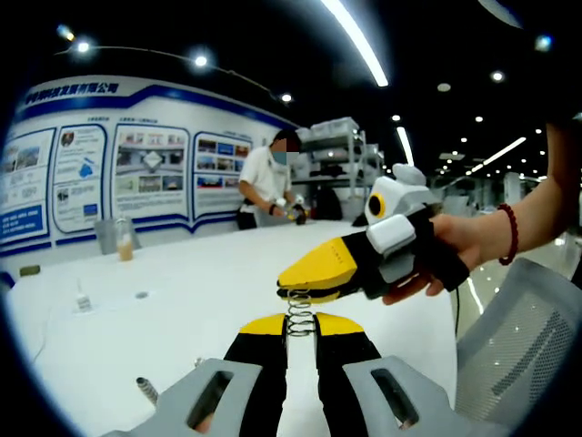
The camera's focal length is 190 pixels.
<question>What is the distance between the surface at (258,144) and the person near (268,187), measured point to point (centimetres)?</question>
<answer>166.6 centimeters</answer>
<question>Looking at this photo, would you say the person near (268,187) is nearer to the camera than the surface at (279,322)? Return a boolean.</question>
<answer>false</answer>
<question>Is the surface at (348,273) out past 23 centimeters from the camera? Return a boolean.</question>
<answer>false</answer>
